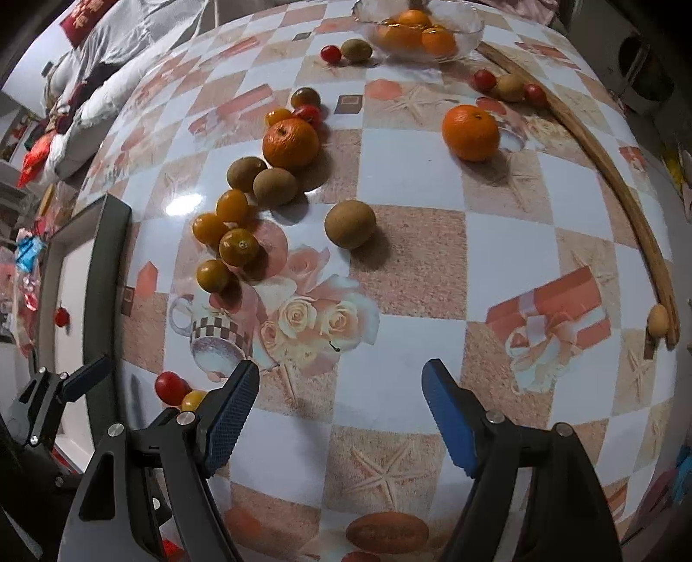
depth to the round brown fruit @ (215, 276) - 6 inches.
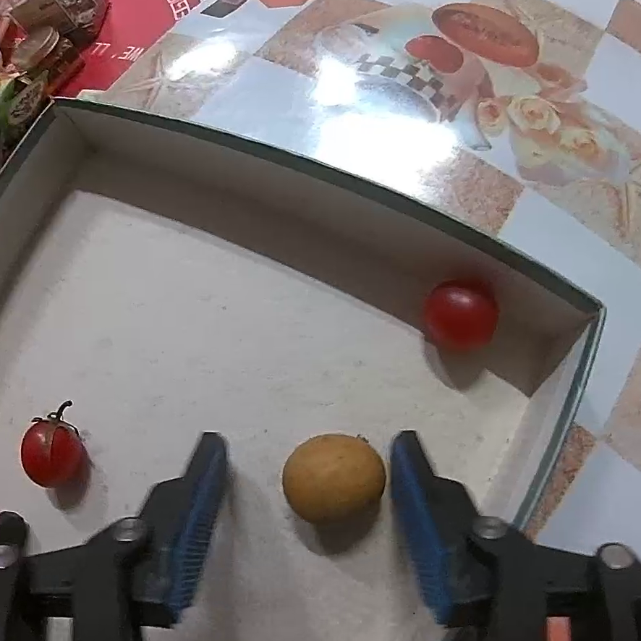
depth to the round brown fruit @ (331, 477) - 4 inches.
